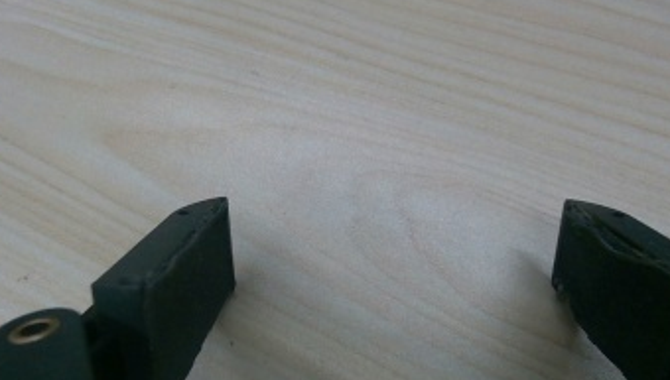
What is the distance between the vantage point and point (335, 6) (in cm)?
15.3

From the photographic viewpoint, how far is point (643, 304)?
0.211 ft

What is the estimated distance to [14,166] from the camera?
124mm

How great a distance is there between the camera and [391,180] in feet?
0.39

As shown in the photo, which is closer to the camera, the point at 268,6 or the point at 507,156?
the point at 507,156

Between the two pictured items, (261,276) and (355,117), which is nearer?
(261,276)

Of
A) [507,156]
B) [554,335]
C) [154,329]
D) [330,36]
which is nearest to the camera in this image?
[154,329]

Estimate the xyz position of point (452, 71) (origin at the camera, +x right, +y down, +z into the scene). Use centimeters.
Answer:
(3.8, -3.8, 13.6)

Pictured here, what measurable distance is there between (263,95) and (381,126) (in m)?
0.04

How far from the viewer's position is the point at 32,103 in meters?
0.14

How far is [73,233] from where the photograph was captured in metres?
0.11

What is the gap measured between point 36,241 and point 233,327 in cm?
5.8

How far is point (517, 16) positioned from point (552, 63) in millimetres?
24

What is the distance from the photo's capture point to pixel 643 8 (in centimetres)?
14.8

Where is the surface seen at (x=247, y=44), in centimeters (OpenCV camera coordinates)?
(-2.9, -4.9, 14.5)

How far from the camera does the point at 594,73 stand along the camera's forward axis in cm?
13.4

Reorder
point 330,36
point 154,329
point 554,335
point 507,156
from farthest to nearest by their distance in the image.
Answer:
point 330,36 → point 507,156 → point 554,335 → point 154,329

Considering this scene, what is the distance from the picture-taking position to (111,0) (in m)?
0.16

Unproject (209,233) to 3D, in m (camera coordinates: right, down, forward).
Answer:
(-0.023, 0.008, 0.079)

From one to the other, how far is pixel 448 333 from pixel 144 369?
64 mm

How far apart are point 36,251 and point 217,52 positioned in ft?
0.26

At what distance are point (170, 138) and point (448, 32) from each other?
97 millimetres

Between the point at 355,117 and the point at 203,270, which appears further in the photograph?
the point at 355,117
